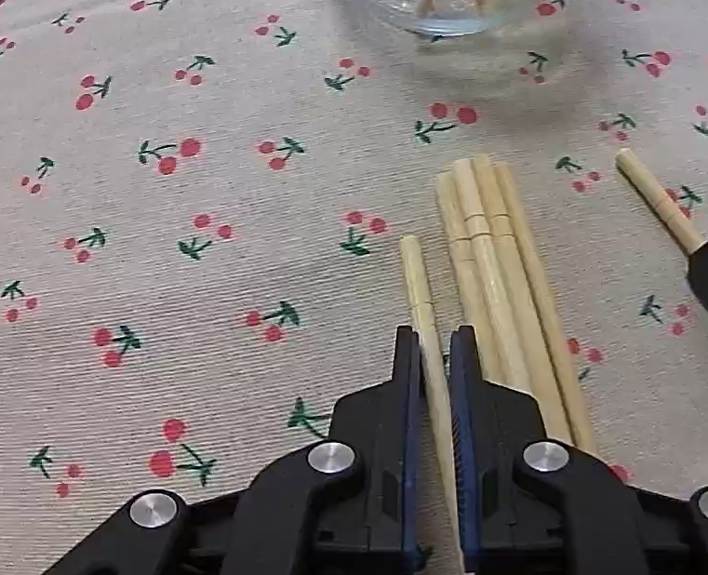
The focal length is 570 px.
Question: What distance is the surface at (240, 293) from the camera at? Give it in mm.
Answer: roughly 140 millimeters

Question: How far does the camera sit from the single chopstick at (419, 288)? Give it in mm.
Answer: roughly 137 millimeters

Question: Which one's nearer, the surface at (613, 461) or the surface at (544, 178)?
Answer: the surface at (613, 461)

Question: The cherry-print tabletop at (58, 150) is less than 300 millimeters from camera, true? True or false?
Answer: true

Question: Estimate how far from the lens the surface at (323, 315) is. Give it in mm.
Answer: roughly 138 millimeters

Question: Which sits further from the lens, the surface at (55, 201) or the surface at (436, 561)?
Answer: the surface at (55, 201)

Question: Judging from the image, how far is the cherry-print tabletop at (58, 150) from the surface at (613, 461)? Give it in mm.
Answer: roughly 176 millimeters

